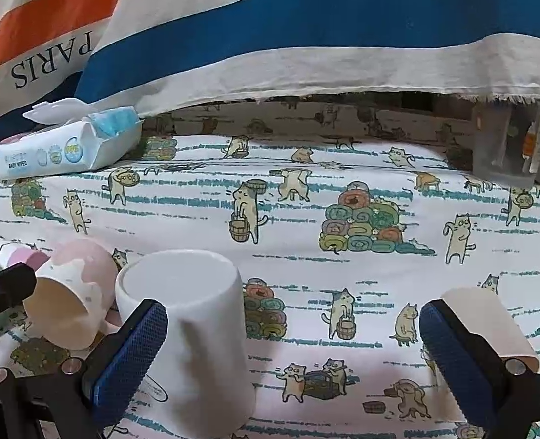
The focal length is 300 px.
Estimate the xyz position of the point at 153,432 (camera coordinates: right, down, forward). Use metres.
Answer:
(-0.084, 0.148, 0.162)

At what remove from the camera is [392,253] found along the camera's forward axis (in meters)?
0.256

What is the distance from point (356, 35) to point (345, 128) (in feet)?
0.503

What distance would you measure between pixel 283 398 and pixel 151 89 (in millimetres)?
353

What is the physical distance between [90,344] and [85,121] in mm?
217

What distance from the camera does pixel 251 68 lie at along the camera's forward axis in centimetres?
26.3

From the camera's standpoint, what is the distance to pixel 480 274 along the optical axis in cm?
24.9

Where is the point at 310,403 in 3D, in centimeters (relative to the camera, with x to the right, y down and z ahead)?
(2.8, 13.7, 19.5)

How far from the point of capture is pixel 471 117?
350mm

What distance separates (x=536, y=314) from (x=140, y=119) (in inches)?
21.53

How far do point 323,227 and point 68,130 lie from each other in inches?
10.85

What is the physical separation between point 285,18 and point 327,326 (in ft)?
0.966

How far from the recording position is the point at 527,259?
23.5 centimetres

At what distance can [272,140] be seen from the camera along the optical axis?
34.4 cm

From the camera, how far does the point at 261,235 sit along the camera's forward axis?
0.866 feet

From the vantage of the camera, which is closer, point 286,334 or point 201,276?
point 201,276

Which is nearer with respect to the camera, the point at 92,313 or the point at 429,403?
the point at 429,403

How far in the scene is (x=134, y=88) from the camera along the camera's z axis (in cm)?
32.3

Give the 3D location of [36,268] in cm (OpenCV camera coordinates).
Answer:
(-28.5, 6.0, 28.3)

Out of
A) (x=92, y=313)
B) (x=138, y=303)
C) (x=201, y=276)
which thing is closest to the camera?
(x=138, y=303)

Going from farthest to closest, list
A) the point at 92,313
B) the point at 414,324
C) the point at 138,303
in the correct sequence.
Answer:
the point at 414,324
the point at 92,313
the point at 138,303

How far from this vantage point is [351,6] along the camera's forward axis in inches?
8.76
